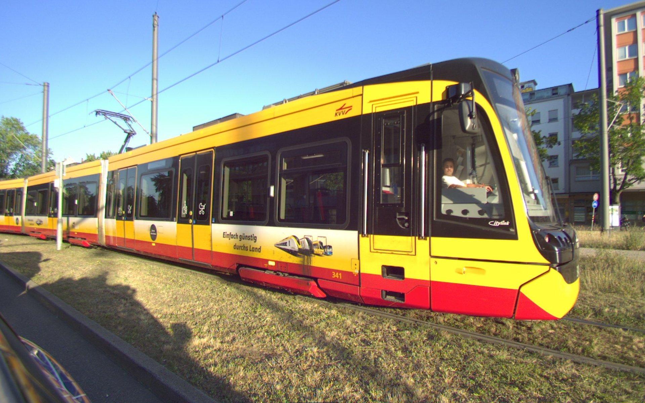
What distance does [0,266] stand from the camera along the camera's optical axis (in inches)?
330

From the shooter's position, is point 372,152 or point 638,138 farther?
point 638,138

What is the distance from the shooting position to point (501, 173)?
3.94m

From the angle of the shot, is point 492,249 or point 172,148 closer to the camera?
point 492,249

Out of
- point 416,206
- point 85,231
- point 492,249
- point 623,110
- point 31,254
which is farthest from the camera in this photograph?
point 623,110

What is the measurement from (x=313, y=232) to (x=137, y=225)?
21.9ft

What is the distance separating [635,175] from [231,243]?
144 ft

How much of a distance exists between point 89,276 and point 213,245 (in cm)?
282

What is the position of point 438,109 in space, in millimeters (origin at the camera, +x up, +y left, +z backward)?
(986, -1352, -3750)

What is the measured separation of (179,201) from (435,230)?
6372 mm

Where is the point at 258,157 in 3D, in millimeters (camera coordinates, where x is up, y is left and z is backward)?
(739, 1036, -5904)

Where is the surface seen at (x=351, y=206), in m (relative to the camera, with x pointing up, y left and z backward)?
(-0.08, -0.46, -4.60)

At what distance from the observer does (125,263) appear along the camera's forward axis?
905cm

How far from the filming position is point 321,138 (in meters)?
4.87

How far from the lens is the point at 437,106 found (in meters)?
3.97

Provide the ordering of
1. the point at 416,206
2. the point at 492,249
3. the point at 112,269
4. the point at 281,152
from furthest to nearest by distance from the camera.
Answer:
the point at 112,269, the point at 281,152, the point at 416,206, the point at 492,249

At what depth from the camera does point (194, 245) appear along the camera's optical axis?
286 inches

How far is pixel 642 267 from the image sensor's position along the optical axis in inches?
324

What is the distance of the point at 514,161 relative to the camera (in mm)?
5254

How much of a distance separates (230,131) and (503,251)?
16.9 ft

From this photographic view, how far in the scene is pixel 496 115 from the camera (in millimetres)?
4554

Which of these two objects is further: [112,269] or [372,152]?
[112,269]

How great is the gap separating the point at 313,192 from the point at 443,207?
2.21 meters
